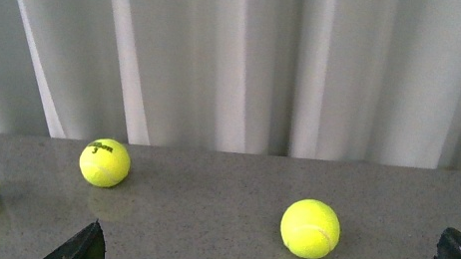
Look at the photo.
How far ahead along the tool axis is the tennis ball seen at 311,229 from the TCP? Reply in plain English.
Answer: Looks like 261 mm.
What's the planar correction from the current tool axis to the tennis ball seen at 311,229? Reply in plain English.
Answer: Move the gripper 81 mm right and 230 mm down.
